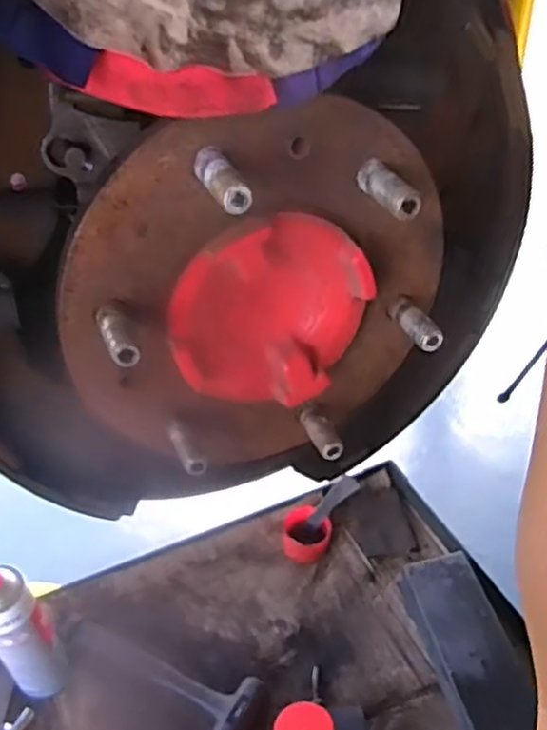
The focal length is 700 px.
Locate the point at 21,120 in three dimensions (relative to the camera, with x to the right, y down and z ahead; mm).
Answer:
(-94, -89, 279)

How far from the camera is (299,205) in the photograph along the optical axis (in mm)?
301

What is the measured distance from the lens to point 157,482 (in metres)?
0.382

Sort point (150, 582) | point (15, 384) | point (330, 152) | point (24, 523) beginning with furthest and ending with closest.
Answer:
point (24, 523) > point (150, 582) > point (15, 384) > point (330, 152)

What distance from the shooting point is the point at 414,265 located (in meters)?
0.338

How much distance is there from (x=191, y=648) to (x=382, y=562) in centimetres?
28.3

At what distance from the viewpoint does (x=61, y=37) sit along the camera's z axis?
9.24 inches

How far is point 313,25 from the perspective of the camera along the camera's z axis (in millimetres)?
250

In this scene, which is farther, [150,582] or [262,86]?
[150,582]

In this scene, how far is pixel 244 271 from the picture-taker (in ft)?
0.962

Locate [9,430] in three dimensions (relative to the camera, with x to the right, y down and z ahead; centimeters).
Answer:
(-12.4, 3.2, 33.0)

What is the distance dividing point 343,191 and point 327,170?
0.012 metres

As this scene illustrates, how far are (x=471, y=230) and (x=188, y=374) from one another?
172 millimetres

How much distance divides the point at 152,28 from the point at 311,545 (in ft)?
2.590

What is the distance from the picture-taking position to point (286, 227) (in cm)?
28.9

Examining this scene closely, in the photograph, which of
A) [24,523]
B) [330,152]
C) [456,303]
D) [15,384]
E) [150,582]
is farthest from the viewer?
[24,523]

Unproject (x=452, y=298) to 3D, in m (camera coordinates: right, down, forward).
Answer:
(0.098, -0.035, 0.395)

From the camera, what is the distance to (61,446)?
0.349 m

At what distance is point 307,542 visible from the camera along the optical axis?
0.943m

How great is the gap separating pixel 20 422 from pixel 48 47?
16.6 centimetres

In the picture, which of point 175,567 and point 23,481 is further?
point 175,567

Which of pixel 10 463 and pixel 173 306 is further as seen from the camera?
pixel 10 463

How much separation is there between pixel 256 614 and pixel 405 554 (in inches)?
8.74
